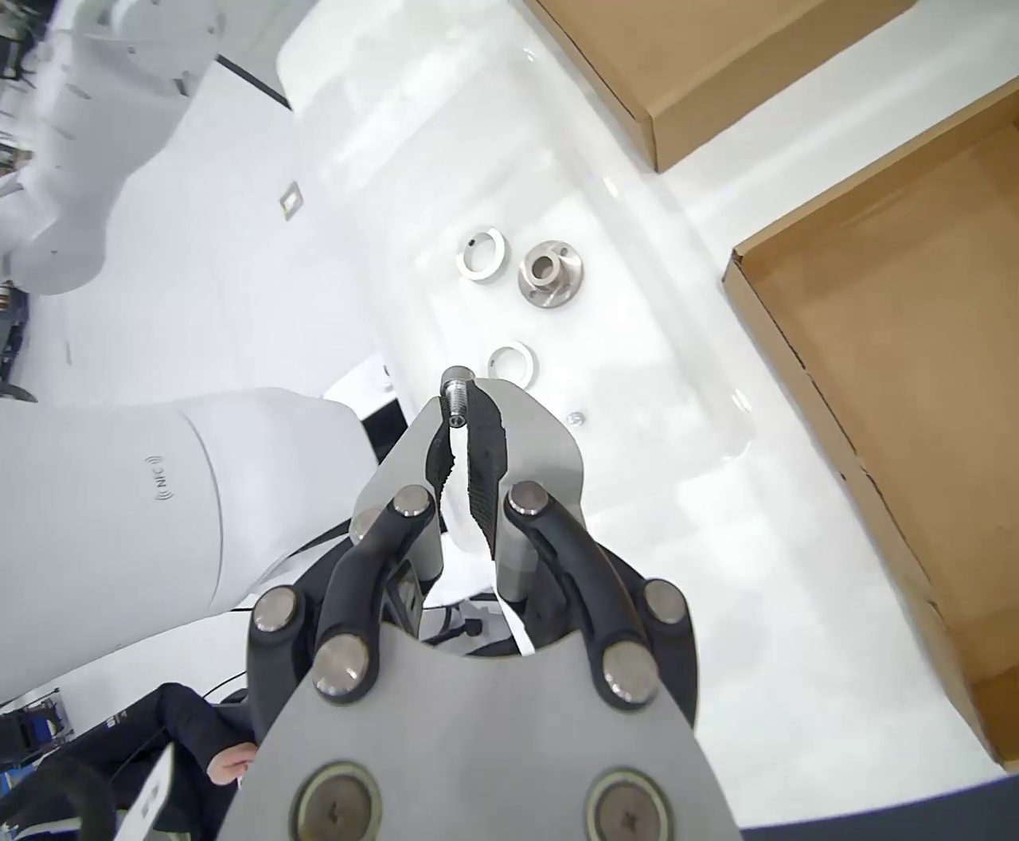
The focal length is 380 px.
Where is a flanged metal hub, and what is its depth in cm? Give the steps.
Pixel: (549, 275)
Opposite edges: (521, 293), (579, 255)
Apparent size = √((579 - 521)² + (293 - 255)²) = 69 px
Physical size ≈ 5.8 cm
Depth = focal length · physical size / apparent size = 380 · 5.8 / 69 = 31.9 cm
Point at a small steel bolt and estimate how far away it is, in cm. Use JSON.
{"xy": [456, 389], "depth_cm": 12.9}
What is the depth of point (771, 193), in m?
0.252
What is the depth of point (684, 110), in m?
0.231
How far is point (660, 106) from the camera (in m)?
0.224
